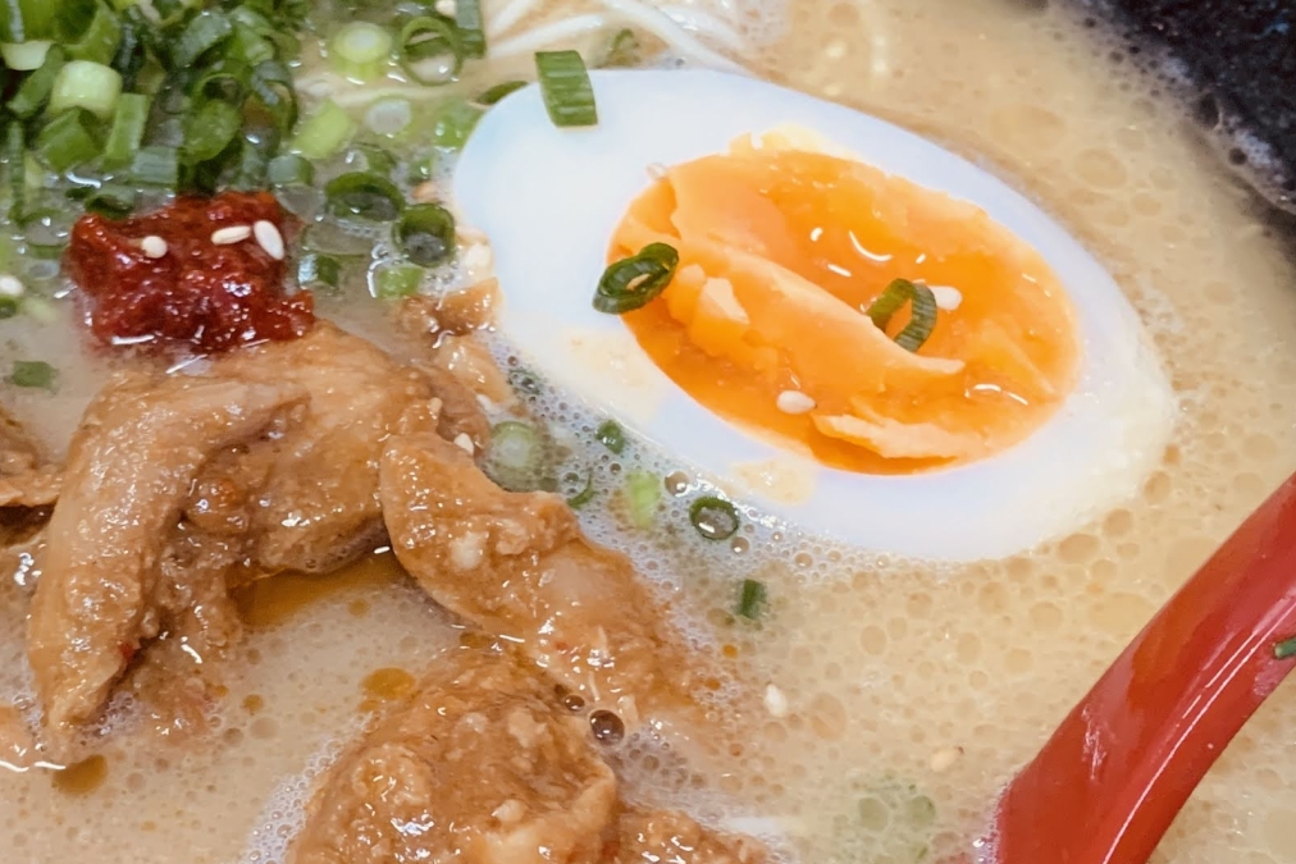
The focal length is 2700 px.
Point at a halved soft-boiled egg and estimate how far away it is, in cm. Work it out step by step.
Position in the image: (818, 311)
Opposite edges: (465, 154), (1153, 462)
Size in pixels = √((1153 − 465)² + (462 − 154)²) = 754 px
Actual size ≈ 5.3 cm
Depth = focal length × actual size / size in pixels = 2700 × 5.3 / 754 = 19.0 cm
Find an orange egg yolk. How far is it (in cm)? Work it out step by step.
Position in the image: (822, 298)
Opposite edges: (619, 225), (1068, 389)
Size in pixels = √((1068 − 619)² + (389 − 225)²) = 478 px
Actual size ≈ 3.3 cm
Depth = focal length × actual size / size in pixels = 2700 × 3.3 / 478 = 18.6 cm
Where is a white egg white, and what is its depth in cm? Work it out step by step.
Position in the image: (780, 475)
Opposite edges: (465, 154), (1140, 488)
Size in pixels = √((1140 − 465)² + (488 − 154)²) = 753 px
Actual size ≈ 5.3 cm
Depth = focal length × actual size / size in pixels = 2700 × 5.3 / 753 = 19.0 cm
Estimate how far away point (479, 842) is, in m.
0.16
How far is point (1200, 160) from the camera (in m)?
0.20
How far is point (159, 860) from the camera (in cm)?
16.8
